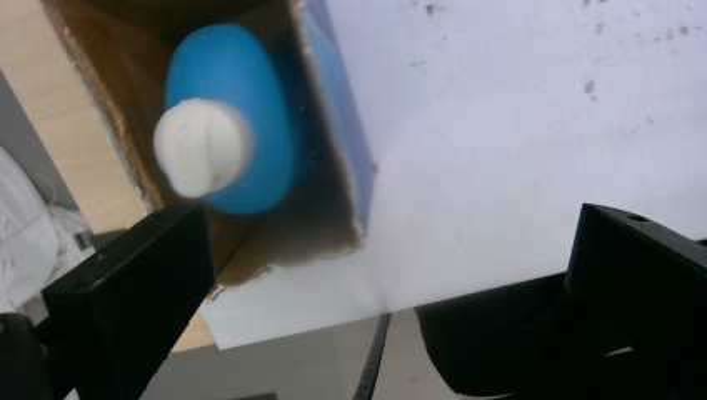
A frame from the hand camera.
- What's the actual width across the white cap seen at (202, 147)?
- 1.3 inches.
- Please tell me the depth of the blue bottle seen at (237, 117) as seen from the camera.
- 5.3 inches.
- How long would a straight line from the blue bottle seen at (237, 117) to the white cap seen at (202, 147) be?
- 0.8 inches.
